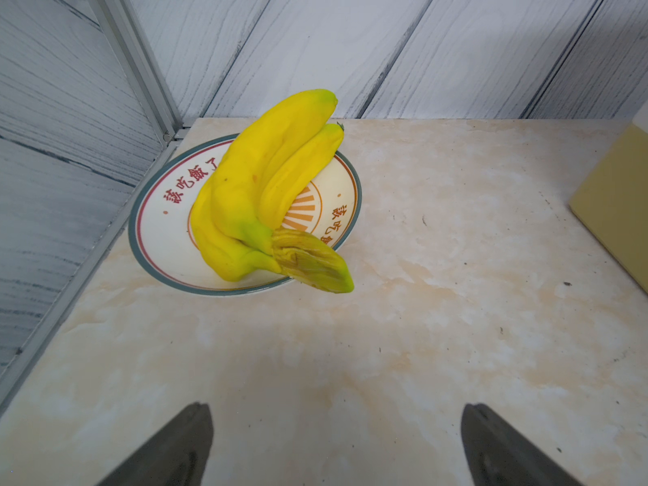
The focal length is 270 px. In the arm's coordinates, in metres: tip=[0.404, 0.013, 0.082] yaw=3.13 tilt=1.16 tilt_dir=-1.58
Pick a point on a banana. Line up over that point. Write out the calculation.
Banana: pixel (311, 157)
Going straight down, the gripper lands at: (329, 445)
Error right in the picture ≈ -0.013 m
Error up in the picture ≈ 0.199 m
Picture right, in the arm's axes = (cos(yaw), sin(yaw)) = (cos(3.13), sin(3.13)) = (-1.000, 0.012)
Picture up, in the arm's axes = (-sin(yaw), cos(yaw)) = (-0.012, -1.000)
Move = error right × picture right + error up × picture up = -0.013 × (-1.000, 0.012) + 0.199 × (-0.012, -1.000) = (0.011, -0.199) m
New position = tip + move = (0.404, 0.013) + (0.011, -0.199) = (0.415, -0.186) m
Distance to move = √(0.011² + (-0.199)²) = 0.199 m
Lined up before the move (within 0.02 m)? 0.199 ≥ 0.02, so no
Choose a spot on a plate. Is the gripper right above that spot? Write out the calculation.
Plate: pixel (322, 213)
Going straight down, the gripper lands at: (329, 445)
Error right in the picture ≈ -0.004 m
Error up in the picture ≈ 0.164 m
Picture right, in the arm's axes = (cos(yaw), sin(yaw)) = (cos(3.13), sin(3.13)) = (-1.000, 0.012)
Picture up, in the arm's axes = (-sin(yaw), cos(yaw)) = (-0.012, -1.000)
Move = error right × picture right + error up × picture up = -0.004 × (-1.000, 0.012) + 0.164 × (-0.012, -1.000) = (0.002, -0.164) m
New position = tip + move = (0.404, 0.013) + (0.002, -0.164) = (0.406, -0.151) m
Distance to move = √(0.002² + (-0.164)²) = 0.164 m
Lined up (within 0.02 m)? 0.164 ≥ 0.02, so no
